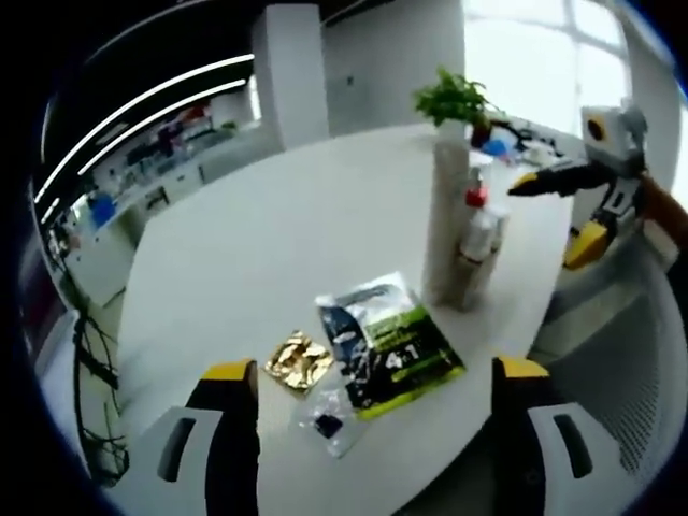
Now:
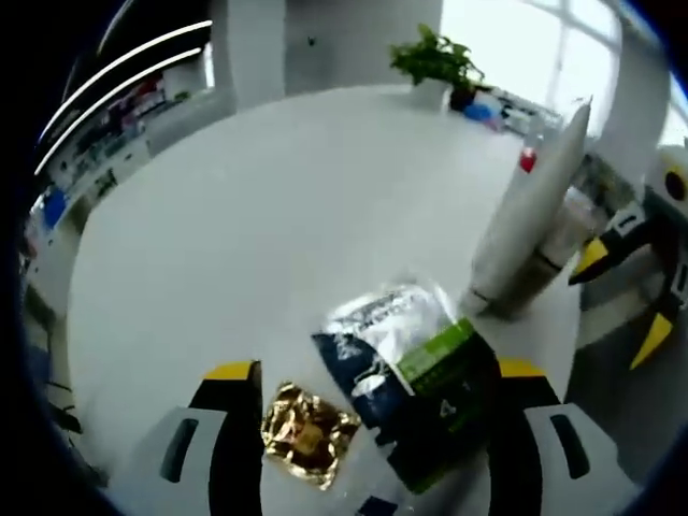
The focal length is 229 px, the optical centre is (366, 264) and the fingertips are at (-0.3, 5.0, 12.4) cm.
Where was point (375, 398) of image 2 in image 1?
[347, 345]
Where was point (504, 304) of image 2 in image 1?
[453, 297]
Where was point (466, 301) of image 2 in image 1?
[423, 294]
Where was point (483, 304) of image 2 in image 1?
[432, 294]
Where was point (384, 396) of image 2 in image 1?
[353, 345]
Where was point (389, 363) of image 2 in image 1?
[361, 326]
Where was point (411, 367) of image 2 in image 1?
[375, 330]
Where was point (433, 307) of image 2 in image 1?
[400, 297]
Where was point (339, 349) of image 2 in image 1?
[331, 316]
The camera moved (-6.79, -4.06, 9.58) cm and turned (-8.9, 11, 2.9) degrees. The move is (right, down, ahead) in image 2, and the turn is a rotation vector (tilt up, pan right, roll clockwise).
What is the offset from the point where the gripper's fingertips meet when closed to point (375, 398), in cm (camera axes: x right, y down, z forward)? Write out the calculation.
Match in image 1: (347, 345)
Lens distortion: too large to triangulate
Depth ≈ 13.7 cm
Right of the camera ≈ 0.6 cm
Down from the camera ≈ 9.1 cm
Offset = (right, down, depth) - fingertips = (0.6, 9.1, 13.7) - (-0.3, 5.0, 12.4) = (0.9, 4.1, 1.3) cm
Would closing now pinch that exact spot? no
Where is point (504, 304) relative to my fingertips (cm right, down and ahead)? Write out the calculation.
Match in image 1: (453, 297)
Lens distortion: too large to triangulate
Depth ≈ 16.3 cm
Right of the camera ≈ 11.4 cm
Down from the camera ≈ 3.3 cm
Offset = (right, down, depth) - fingertips = (11.4, 3.3, 16.3) - (-0.3, 5.0, 12.4) = (11.7, -1.7, 3.9) cm
Would closing now pinch that exact spot? no
